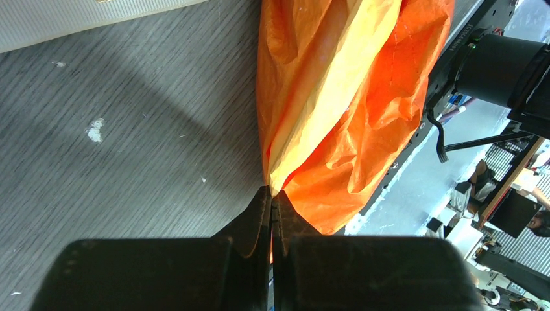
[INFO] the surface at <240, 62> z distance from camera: 0.140 m.
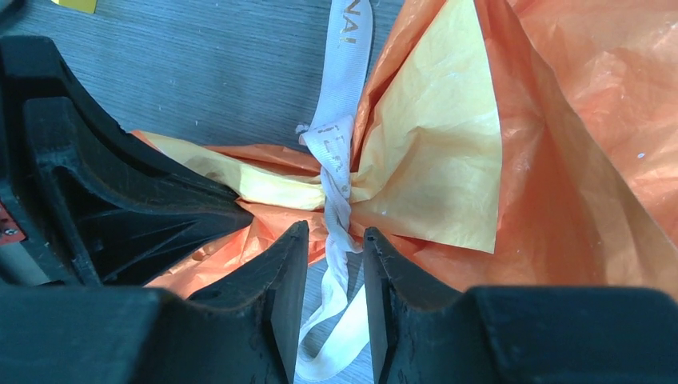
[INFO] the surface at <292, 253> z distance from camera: 0.108 m.
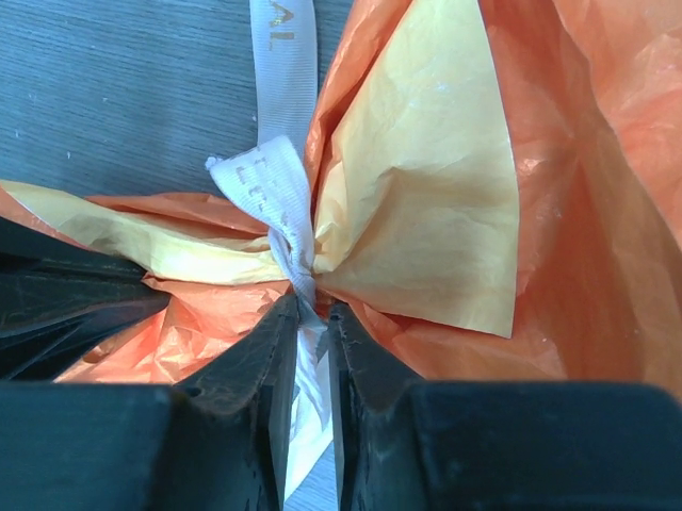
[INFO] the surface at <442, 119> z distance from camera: 0.125 m.
